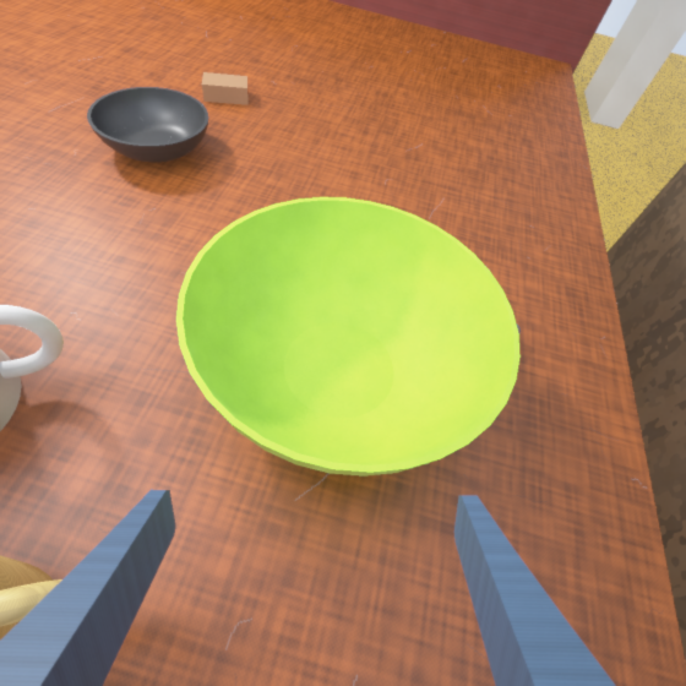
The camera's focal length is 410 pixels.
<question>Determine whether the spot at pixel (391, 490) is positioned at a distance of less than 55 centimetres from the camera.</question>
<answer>yep</answer>
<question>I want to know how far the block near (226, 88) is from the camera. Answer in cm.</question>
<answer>~46.3 centimetres</answer>
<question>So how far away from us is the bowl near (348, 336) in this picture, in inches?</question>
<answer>~12.0 inches</answer>
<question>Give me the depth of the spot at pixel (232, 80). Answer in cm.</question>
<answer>~47.1 centimetres</answer>
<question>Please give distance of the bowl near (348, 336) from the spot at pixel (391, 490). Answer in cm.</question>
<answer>~11.2 centimetres</answer>
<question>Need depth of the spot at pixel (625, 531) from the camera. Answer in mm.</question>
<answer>~255 millimetres</answer>
